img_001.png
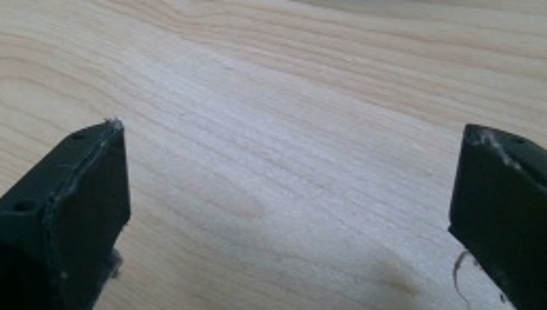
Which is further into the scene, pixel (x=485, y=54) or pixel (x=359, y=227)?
pixel (x=485, y=54)
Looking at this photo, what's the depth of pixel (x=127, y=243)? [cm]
12.4
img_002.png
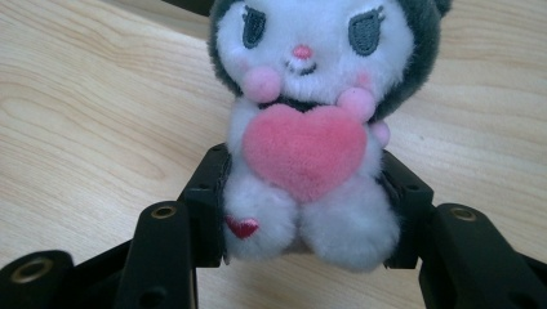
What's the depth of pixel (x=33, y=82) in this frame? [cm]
15.8
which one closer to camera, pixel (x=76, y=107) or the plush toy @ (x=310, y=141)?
plush toy @ (x=310, y=141)
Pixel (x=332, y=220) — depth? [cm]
6.9
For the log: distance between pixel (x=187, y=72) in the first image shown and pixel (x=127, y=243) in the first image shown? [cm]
6.0
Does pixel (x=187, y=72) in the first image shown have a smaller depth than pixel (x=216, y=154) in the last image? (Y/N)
N
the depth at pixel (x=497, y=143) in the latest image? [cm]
15.5
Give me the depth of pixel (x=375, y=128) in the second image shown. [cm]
8.2
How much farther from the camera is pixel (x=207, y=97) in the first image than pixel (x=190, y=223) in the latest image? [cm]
7.9
